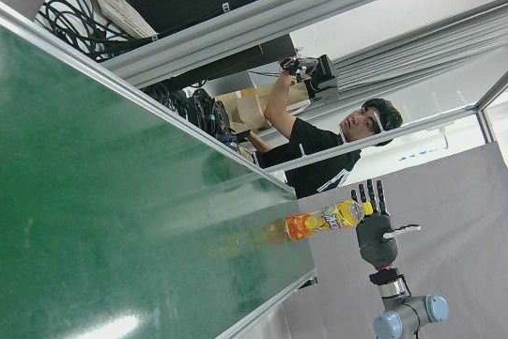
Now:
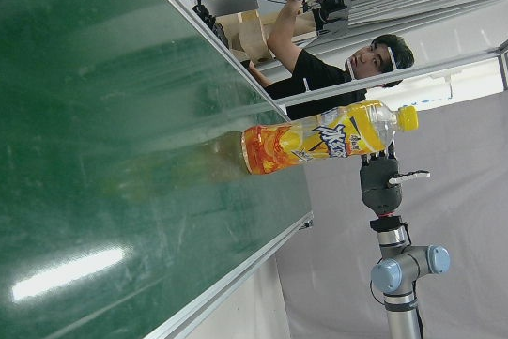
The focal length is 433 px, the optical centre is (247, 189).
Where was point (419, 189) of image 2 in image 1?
[416, 240]
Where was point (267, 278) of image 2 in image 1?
[278, 337]
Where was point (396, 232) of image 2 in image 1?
[395, 284]
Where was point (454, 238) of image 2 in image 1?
[456, 285]
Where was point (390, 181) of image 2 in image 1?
[384, 236]
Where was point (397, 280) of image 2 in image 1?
[398, 331]
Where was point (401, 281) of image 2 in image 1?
[402, 331]
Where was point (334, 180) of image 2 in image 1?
[336, 237]
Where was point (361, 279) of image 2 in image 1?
[370, 332]
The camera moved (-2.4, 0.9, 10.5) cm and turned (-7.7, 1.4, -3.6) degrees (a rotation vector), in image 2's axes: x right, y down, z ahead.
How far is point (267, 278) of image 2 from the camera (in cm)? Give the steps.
Same point in image 1: (278, 337)
Lens distortion: small
Corrected for the turn = (278, 337) rotated by (7.7, -1.4, 3.6) degrees = (259, 276)
Disparity in x = 259 - 267 = -8 px, too small to triangulate
Depth: about 147.6 cm
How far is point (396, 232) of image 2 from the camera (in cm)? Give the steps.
Same point in image 1: (395, 284)
Lens distortion: small
Corrected for the turn = (395, 284) rotated by (7.7, -1.4, 3.6) degrees = (376, 232)
Disparity in x = 376 - 396 = -20 px
Pixels from centre = 376 - 247 = 129 px
Depth = (focal length * move right - pixels from centre * move ahead) / disparity = (433 * (-2.4) - 129 * 10.5) / (-20) = (-1039.2 - 1354.5) / (-20) = -2393.7 / (-20) = 119.7 cm
